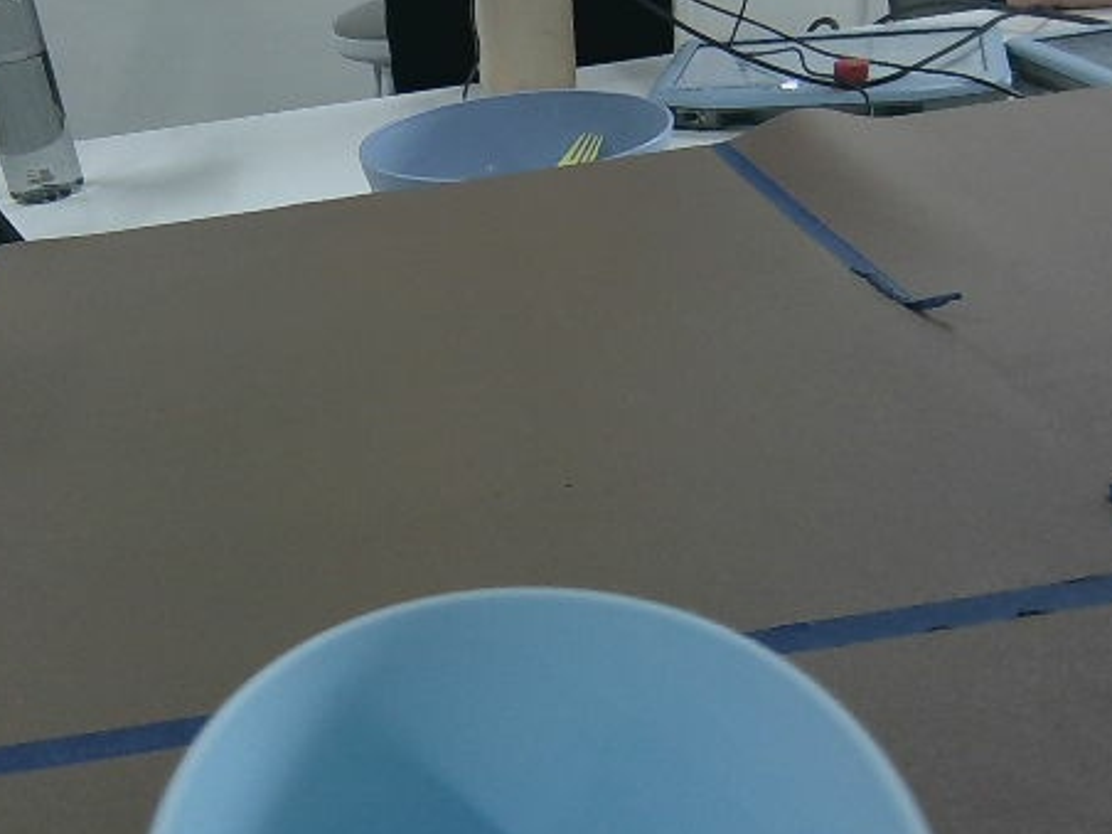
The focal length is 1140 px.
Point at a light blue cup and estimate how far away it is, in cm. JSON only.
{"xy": [520, 803], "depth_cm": 16.5}
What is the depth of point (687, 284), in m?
0.47
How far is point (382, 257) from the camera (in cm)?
53.9
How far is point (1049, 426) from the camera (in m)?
0.34
